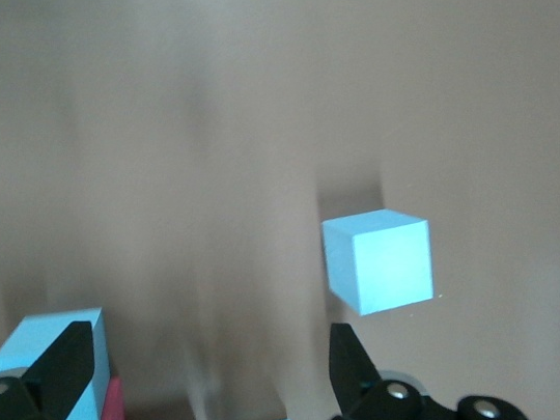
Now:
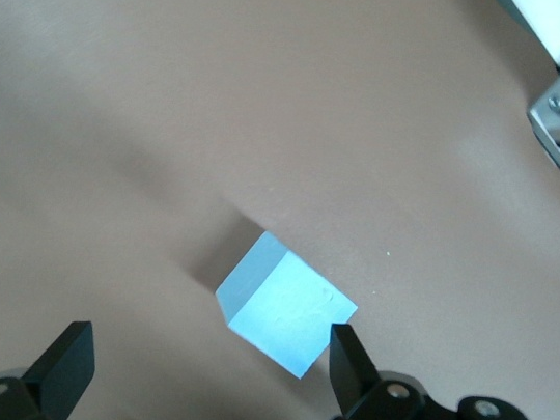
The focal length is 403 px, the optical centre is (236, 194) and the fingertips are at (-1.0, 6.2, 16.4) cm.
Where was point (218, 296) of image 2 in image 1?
[325, 230]
